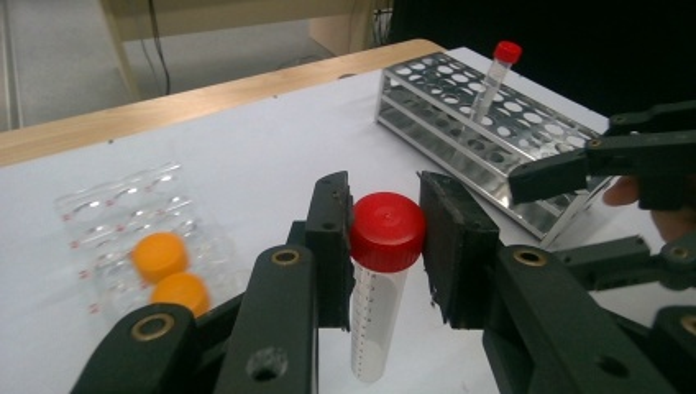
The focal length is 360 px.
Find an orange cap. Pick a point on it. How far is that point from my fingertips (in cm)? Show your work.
Where the fingertips would meet: pixel (379, 203), depth ≈ 11.2 cm
Orange cap: pixel (179, 289), depth ≈ 13.7 cm
Ahead = object depth − fingertip depth = 13.7 − 11.2 = 2.5 cm
Right of the fingertips ≈ -7.5 cm
Down from the fingertips ≈ 3.4 cm
Straight-line distance = √(ahead² + right² + down²) = √(2.5² + (-7.5)² + 3.4²) = 8.6 cm
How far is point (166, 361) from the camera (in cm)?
5.1
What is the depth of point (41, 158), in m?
0.351
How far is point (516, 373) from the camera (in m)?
0.066
